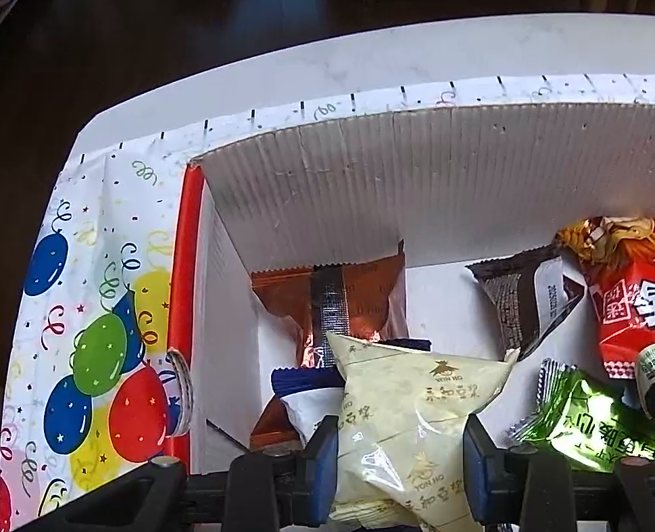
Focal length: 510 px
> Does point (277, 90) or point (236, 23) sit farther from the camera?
point (236, 23)
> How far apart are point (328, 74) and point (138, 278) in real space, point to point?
about 217 mm
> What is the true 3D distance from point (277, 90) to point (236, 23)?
about 1707 mm
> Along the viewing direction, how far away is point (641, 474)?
about 75 mm
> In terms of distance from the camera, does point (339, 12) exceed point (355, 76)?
yes
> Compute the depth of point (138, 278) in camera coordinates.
about 297 mm
